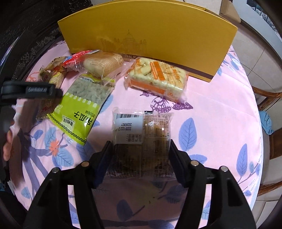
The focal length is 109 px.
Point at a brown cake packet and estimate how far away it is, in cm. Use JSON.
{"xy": [142, 139], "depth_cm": 10.6}
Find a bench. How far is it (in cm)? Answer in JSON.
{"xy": [220, 123], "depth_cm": 13.1}
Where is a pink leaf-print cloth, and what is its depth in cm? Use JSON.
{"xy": [207, 123], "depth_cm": 13.3}
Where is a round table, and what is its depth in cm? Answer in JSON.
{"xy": [220, 109], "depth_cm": 14.1}
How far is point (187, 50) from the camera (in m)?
0.13
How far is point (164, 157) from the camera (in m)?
0.10
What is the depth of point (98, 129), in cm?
13.5
